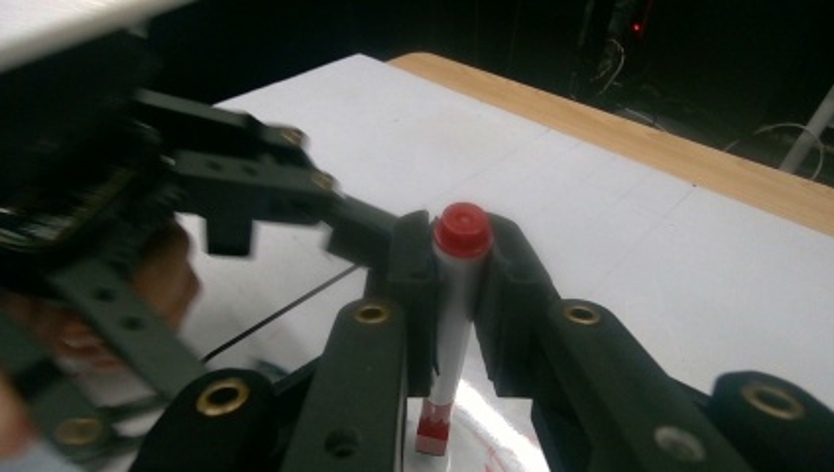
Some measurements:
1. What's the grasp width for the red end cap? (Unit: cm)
1.1 cm
